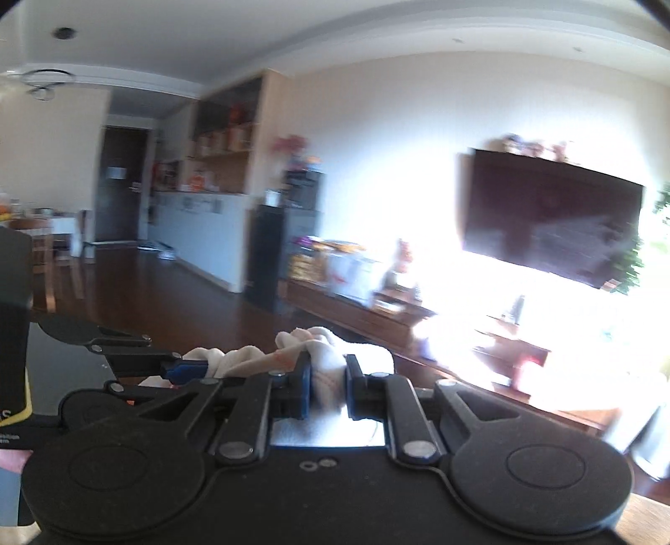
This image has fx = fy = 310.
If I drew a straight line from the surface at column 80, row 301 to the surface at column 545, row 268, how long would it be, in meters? 3.590 meters.
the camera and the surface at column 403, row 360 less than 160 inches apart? Yep.
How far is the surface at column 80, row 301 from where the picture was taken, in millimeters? 2158 millimeters.
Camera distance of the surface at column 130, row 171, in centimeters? 381.5 centimeters.
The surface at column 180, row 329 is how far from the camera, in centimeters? 208.5 centimeters.
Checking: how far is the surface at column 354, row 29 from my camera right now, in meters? 1.735 meters.
